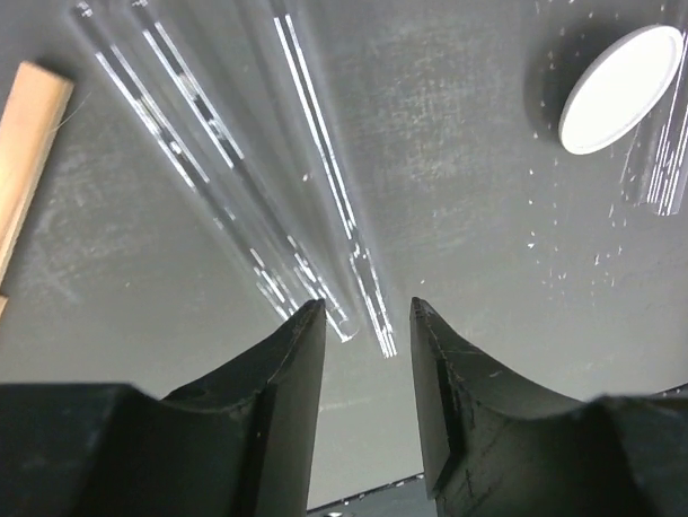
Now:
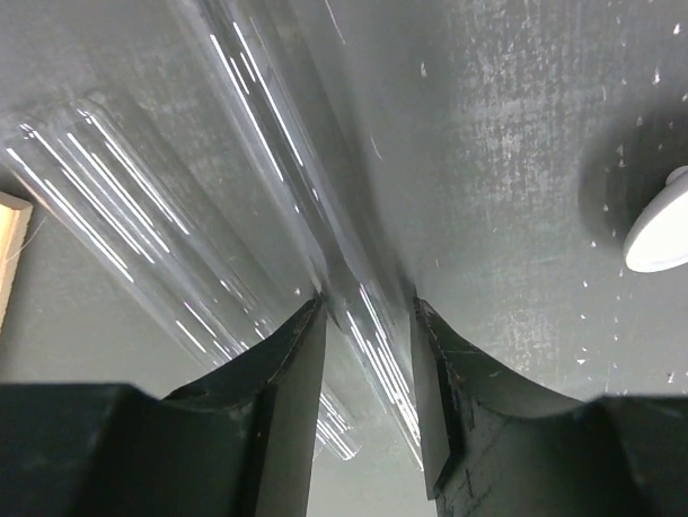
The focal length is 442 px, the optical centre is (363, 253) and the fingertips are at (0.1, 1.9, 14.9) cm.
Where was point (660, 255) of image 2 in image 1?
[583, 138]
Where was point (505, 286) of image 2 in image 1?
[472, 173]
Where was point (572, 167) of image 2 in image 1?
[518, 68]
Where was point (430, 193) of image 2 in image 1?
[414, 85]
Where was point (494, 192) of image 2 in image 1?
[462, 87]
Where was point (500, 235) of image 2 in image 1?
[466, 126]
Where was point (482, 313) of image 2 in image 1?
[454, 198]
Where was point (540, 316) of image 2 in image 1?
[499, 202]
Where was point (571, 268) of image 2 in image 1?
[520, 157]
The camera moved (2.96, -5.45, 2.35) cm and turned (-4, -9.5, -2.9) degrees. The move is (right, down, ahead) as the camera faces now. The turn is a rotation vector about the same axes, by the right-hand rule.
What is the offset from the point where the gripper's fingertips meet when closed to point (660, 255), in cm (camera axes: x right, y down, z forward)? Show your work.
In image 1: (583, 138)
Lens distortion: small
Without the rotation = (583, 138) rotated by (4, 9.5, 2.9) degrees = (697, 105)
Disparity in y = 105 − 255 = -150 px
Pixels from centre = 105 − 253 = -148 px
Depth = (focal length × move down − pixels from centre × move ahead) ÷ disparity = (442 × (-5.45) − (-148) × 2.35) ÷ (-150) = (-2408.9 − (-347.8)) ÷ (-150) = -2061.1 ÷ (-150) = 13.7 cm
Right of the camera = (x − centre x) × depth ÷ focal length = (660 − 363) × 13.7 ÷ 442 = 9.2 cm
Down from the camera = (y − centre y) × depth ÷ focal length = (255 − 253) × 13.7 ÷ 442 = 0.1 cm
Offset = (right, down, depth) − fingertips = (9.2, 0.1, 13.7) − (0.1, 1.9, 14.9) = (9.1, -1.8, -1.2) cm
If I closed now, would that point be between the fingertips? no
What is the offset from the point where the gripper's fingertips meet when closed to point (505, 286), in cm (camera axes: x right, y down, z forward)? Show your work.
In image 1: (472, 173)
Lens distortion: small
Without the rotation = (472, 173) rotated by (4, 9.5, 2.9) degrees = (561, 143)
Disparity in y = 143 − 286 = -143 px
Pixels from centre = 143 − 253 = -110 px
Depth = (focal length × move down − pixels from centre × move ahead) ÷ disparity = (442 × (-5.45) − (-110) × 2.35) ÷ (-143) = (-2408.9 − (-258.5)) ÷ (-143) = -2150.4 ÷ (-143) = 15.0 cm
Right of the camera = (x − centre x) × depth ÷ focal length = (505 − 363) × 15.0 ÷ 442 = 4.8 cm
Down from the camera = (y − centre y) × depth ÷ focal length = (286 − 253) × 15.0 ÷ 442 = 1.1 cm
Offset = (right, down, depth) − fingertips = (4.8, 1.1, 15.0) − (0.1, 1.9, 14.9) = (4.7, -0.8, 0.1) cm
If I closed now, would that point be between the fingertips? maybe
